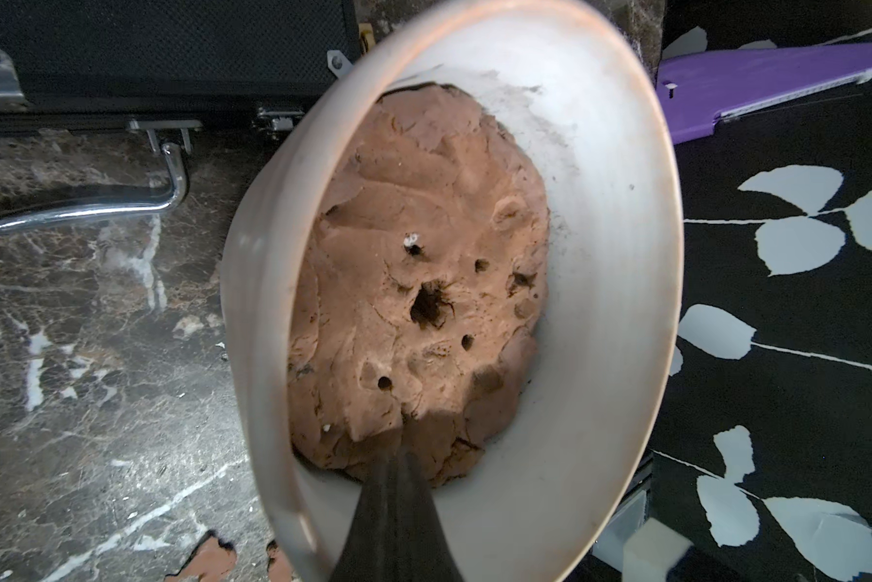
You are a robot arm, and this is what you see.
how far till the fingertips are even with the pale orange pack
I can't spot any pale orange pack.

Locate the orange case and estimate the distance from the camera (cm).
I can't find the orange case in this picture.

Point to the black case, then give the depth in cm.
<139, 47>, 13.5 cm

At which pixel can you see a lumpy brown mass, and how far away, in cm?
<416, 274>, 12.1 cm

